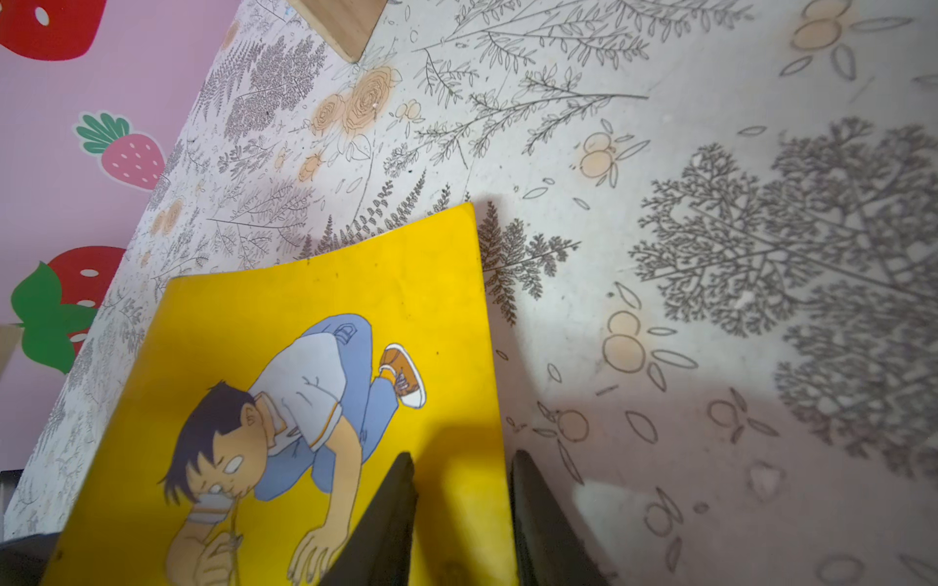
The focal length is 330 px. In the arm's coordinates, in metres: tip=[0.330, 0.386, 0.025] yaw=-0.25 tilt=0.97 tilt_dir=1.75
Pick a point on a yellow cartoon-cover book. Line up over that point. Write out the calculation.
Yellow cartoon-cover book: pixel (314, 367)
Going straight down, the gripper lands at: (460, 474)
Error right in the image ≈ -0.064 m
Error up in the image ≈ 0.033 m
Image right, in the arm's axes = (cos(yaw), sin(yaw)) = (cos(-0.25), sin(-0.25)) = (0.969, -0.247)
Image up, in the arm's axes = (-sin(yaw), cos(yaw)) = (0.247, 0.969)
Move = error right · image right + error up · image up = -0.064 · (0.969, -0.247) + 0.033 · (0.247, 0.969) = (-0.054, 0.048) m
Goal = tip + move = (0.330, 0.386) + (-0.054, 0.048) = (0.276, 0.434) m
Distance to move = √((-0.054)² + 0.048²) = 0.072 m
Lined up already (within 0.02 m)? 0.072 ≥ 0.02, so no
